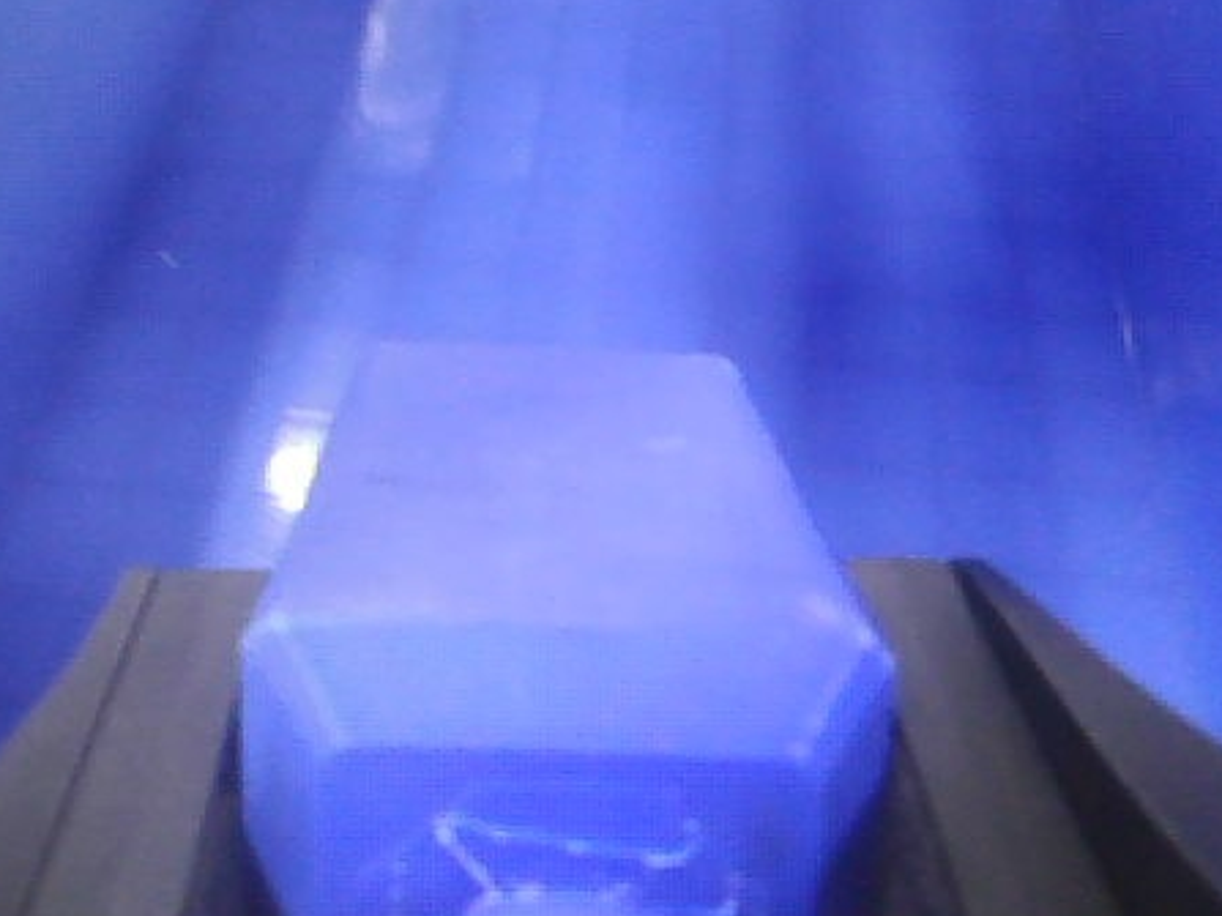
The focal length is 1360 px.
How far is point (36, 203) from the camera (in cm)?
36.5
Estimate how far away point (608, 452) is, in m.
0.10
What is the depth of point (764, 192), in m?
0.44
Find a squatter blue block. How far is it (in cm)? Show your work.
Position in the image: (569, 674)
Opposite edges: (244, 667), (889, 667)
Size in the image = 889 - 244 = 645 px
Actual size: about 3.9 cm
Depth = focal length * actual size / size in the image = 1360 * 3.9 / 645 = 8.2 cm
